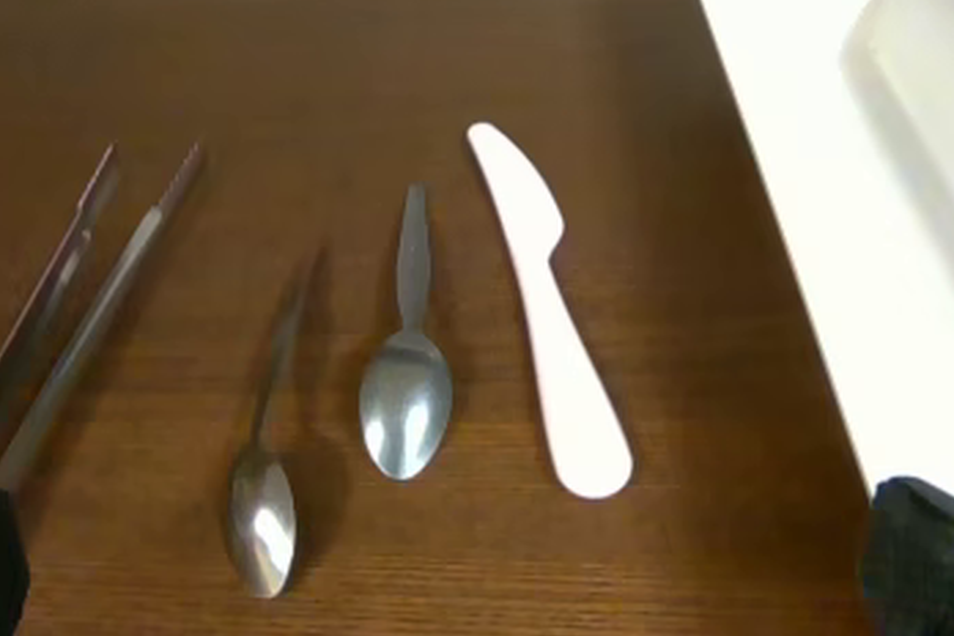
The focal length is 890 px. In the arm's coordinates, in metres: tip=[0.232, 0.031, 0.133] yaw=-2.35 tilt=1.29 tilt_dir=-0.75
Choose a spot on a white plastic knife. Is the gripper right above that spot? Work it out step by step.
White plastic knife: pixel (585, 431)
Going straight down, the gripper lands: below the image
Gap right in the image ≈ 0.024 m
Gap up in the image ≈ 0.105 m
Image right, in the arm's axes = (cos(yaw), sin(yaw)) = (cos(-2.35), sin(-2.35)) = (-0.703, -0.711)
Image up, in the arm's axes = (-sin(yaw), cos(yaw)) = (0.711, -0.703)
Move = gap right * image right + gap up * image up = 0.024 * (-0.703, -0.711) + 0.105 * (0.711, -0.703) = (0.058, -0.091) m
Target = tip + move = (0.232, 0.031) + (0.058, -0.091) = (0.290, -0.060) m
Length of the move = sqrt(0.058^2 + (-0.091)^2) = 0.108 m
Lined up (within 0.02 m)? 0.108 >= 0.02, so no
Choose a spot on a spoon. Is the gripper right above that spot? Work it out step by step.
Spoon: pixel (407, 379)
Going straight down, the gripper lands: below the image
Gap right in the image ≈ -0.029 m
Gap up in the image ≈ 0.120 m
Image right, in the arm's axes = (cos(yaw), sin(yaw)) = (cos(-2.35), sin(-2.35)) = (-0.703, -0.711)
Image up, in the arm's axes = (-sin(yaw), cos(yaw)) = (0.711, -0.703)
Move = gap right * image right + gap up * image up = -0.029 * (-0.703, -0.711) + 0.120 * (0.711, -0.703) = (0.106, -0.064) m
Target = tip + move = (0.232, 0.031) + (0.106, -0.064) = (0.338, -0.033) m
Length of the move = sqrt(0.106^2 + (-0.064)^2) = 0.124 m
Lined up (within 0.02 m)? 0.124 >= 0.02, so no
